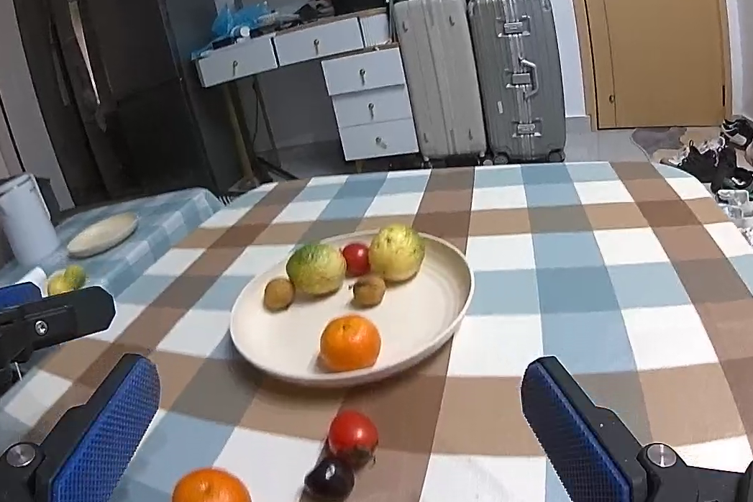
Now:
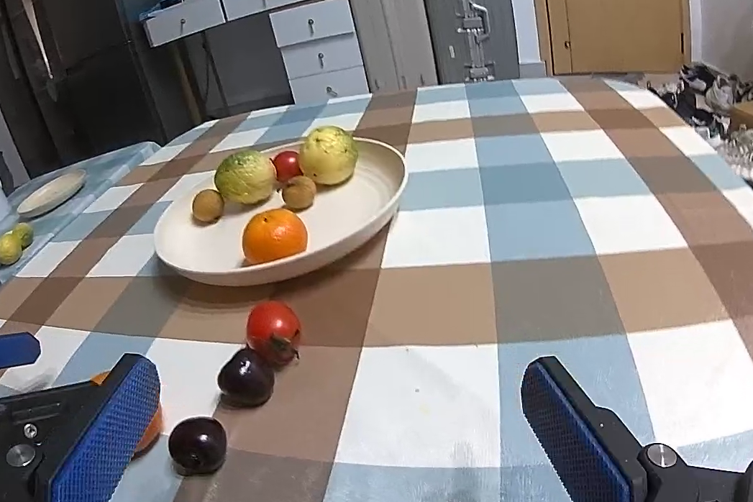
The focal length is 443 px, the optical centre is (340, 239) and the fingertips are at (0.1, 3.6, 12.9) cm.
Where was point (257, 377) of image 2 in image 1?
[341, 481]
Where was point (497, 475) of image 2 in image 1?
out of view
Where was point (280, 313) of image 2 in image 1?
[361, 424]
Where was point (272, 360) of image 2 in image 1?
[351, 464]
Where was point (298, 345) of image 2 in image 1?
[374, 450]
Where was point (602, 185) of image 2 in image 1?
[648, 293]
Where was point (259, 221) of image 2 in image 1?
[338, 328]
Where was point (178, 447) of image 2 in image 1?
out of view
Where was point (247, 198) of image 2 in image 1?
[319, 290]
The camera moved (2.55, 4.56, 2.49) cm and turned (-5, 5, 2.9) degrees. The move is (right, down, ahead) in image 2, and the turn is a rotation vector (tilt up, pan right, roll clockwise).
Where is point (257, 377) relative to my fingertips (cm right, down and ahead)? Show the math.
Same point in image 1: (341, 481)
Lens distortion: too large to triangulate
Depth by eye ~ 19.0 cm
Right of the camera ~ -3.7 cm
Down from the camera ~ 6.2 cm
From the fingertips = (right, down, depth) - fingertips = (-3.7, 6.2, 19.0) - (0.1, 3.6, 12.9) = (-3.8, 2.6, 6.1) cm
Would the fingertips close on that exact spot? no
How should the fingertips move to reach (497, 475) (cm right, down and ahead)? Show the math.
Same point in image 1: out of view, so can't triangulate
Depth by eye ~ 14.1 cm
Right of the camera ~ 5.9 cm
Down from the camera ~ 8.8 cm
From the fingertips = (right, down, depth) - fingertips = (5.9, 8.8, 14.1) - (0.1, 3.6, 12.9) = (5.8, 5.2, 1.2) cm
Would the fingertips close on that exact spot? no
